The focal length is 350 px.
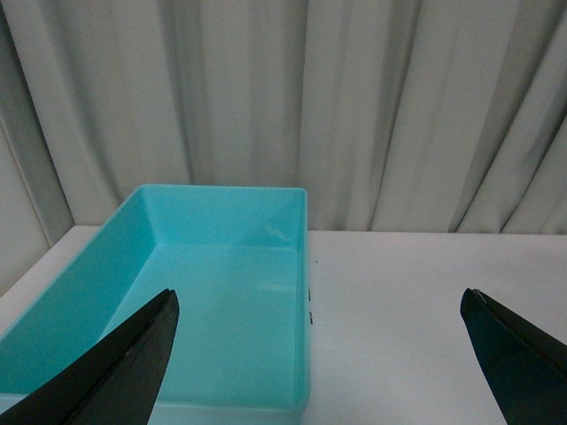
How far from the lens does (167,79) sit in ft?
1.48

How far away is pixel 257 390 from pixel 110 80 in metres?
0.43

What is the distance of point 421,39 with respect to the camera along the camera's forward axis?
41.9cm

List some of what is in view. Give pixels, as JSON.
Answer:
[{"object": "smooth teal plastic bin", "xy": [217, 213]}]

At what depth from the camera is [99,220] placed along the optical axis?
1.950 ft

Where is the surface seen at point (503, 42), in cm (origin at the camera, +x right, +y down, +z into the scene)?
(26.5, -21.1, 42.1)

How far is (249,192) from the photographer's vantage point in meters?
0.50

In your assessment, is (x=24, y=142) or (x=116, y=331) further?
(x=24, y=142)

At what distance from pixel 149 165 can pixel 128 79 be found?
0.12 m

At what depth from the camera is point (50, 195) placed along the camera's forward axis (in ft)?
1.76

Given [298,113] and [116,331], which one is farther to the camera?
[298,113]

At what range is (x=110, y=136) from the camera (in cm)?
51.6

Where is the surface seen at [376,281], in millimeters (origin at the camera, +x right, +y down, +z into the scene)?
(130, 89, 494)

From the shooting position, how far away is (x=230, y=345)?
0.39 metres

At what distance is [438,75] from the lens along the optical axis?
439mm

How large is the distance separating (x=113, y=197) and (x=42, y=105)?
159 mm

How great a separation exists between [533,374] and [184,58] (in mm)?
486

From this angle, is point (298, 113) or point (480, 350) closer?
point (480, 350)
